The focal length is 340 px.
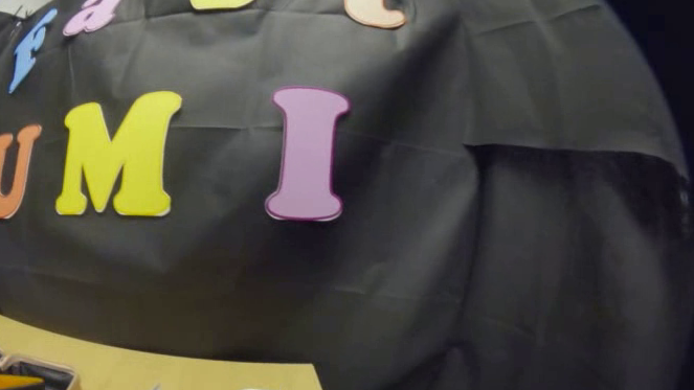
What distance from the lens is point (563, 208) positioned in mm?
694

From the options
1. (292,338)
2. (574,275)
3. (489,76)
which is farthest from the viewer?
(489,76)

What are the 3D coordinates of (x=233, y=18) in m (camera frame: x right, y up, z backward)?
(-0.281, 0.593, -0.767)

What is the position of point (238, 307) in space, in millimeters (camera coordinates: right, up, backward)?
(-262, -306, -719)

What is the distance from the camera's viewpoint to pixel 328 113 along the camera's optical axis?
78.6 centimetres

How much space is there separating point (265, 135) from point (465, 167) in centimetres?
56.9

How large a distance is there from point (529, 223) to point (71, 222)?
1.198 metres

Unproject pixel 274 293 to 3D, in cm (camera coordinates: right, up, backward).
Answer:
(-17.2, -26.6, -74.3)

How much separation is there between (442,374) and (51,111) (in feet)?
5.041

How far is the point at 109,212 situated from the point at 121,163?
0.143 m

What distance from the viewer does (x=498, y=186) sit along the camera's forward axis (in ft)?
2.931

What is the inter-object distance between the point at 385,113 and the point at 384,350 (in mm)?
731

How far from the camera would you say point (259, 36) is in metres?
0.787

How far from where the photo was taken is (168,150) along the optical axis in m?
0.698

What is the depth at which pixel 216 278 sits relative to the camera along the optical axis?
705 mm

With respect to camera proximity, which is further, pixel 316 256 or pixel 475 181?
pixel 475 181

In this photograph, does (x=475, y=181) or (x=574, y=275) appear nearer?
(x=574, y=275)

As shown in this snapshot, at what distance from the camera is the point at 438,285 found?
0.877 meters

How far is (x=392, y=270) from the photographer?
2.741 ft

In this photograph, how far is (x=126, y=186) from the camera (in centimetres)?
66.4

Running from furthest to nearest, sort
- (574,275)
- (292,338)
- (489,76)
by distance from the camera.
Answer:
(489,76) → (292,338) → (574,275)

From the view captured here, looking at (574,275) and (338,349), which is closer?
(574,275)

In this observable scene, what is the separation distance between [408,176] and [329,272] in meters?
0.351
